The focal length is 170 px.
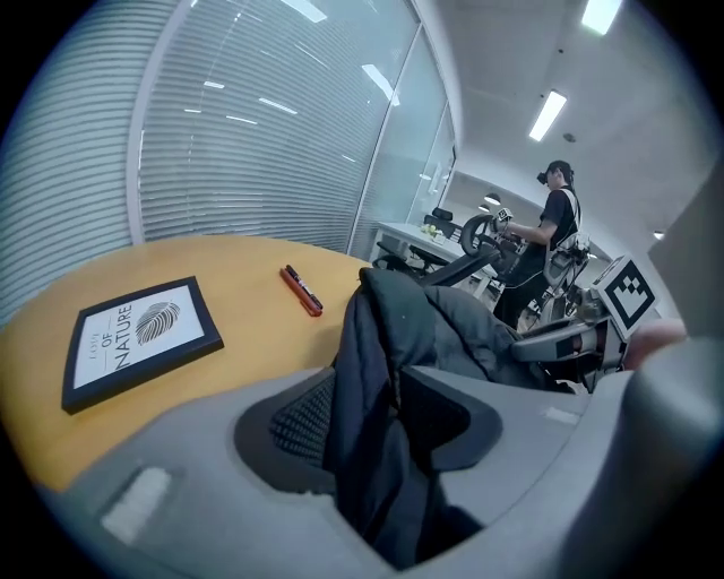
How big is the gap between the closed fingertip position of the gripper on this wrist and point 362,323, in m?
0.030

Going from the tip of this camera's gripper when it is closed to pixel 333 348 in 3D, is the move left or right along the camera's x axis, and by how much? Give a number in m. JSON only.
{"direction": "left", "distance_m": 0.047}

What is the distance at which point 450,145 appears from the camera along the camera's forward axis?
216.3 cm

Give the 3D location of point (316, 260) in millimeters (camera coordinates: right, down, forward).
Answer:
(-121, -65, 412)

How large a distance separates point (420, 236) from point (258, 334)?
4.292 ft

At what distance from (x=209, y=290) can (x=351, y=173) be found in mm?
927

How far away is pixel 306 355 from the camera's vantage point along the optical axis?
0.593ft

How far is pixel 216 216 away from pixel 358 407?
0.670 meters

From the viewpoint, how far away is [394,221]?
165.4 cm

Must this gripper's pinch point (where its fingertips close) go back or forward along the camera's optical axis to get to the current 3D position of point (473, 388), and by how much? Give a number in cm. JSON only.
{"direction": "back", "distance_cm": 5.4}

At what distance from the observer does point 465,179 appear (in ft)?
10.622

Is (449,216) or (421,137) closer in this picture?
(421,137)

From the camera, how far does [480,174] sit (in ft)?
9.206

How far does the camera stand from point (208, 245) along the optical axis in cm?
31.6

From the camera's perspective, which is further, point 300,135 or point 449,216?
point 449,216

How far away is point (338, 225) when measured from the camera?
100.6cm

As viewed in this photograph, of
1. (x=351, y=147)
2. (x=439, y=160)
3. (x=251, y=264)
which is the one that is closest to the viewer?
(x=251, y=264)

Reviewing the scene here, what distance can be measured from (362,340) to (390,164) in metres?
1.398

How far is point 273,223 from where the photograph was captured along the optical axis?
63.9 cm

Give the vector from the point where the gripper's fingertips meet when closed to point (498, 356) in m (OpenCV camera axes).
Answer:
(0.149, 0.030, 0.053)

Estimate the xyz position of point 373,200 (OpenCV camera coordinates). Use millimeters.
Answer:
(64, -632, 1173)

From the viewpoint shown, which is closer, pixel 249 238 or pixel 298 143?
pixel 249 238

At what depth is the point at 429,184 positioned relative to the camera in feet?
6.930

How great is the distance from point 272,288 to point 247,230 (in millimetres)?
469

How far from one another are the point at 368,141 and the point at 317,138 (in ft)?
1.266

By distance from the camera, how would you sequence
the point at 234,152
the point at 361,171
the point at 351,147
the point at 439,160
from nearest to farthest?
1. the point at 234,152
2. the point at 351,147
3. the point at 361,171
4. the point at 439,160

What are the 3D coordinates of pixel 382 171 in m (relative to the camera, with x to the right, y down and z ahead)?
(0.127, -0.823, 1.078)
